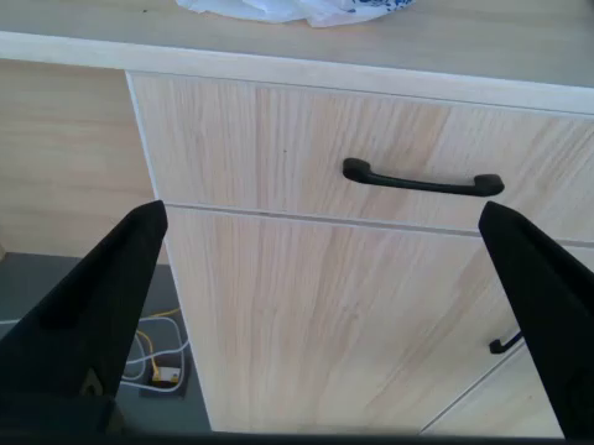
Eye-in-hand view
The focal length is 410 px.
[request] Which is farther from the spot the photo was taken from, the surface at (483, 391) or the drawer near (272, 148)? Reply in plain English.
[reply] The surface at (483, 391) is the more distant one.
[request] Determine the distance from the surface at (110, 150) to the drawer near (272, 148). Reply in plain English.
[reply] Roughly 30.6 inches in a straight line.
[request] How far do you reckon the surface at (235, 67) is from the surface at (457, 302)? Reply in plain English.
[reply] Best guess: 13.7 inches.
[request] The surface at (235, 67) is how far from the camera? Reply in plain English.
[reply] The depth is 10.0 inches.
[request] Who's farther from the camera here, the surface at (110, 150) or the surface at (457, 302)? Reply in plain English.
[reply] Farther: the surface at (110, 150)
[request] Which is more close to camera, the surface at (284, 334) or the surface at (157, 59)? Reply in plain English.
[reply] The surface at (157, 59) is the nearer one.
